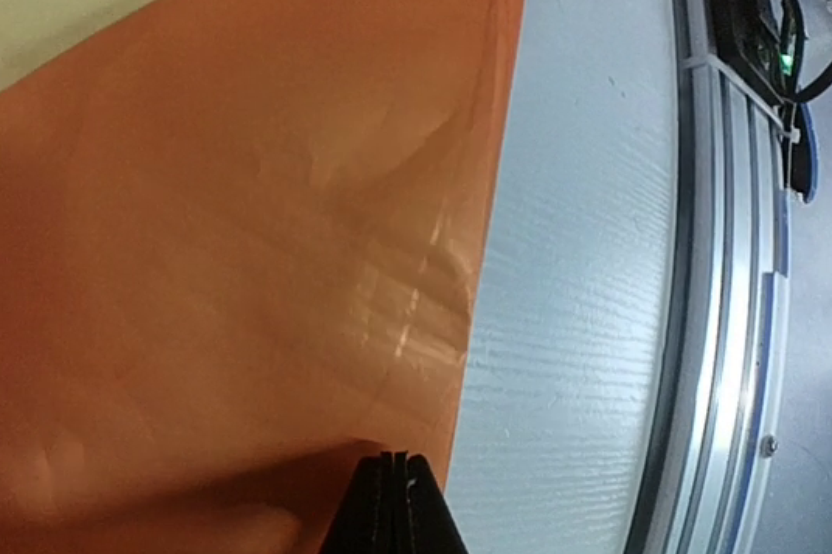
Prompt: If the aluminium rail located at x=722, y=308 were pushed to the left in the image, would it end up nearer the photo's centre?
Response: Yes.

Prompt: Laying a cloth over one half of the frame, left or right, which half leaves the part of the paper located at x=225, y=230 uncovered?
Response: Right.

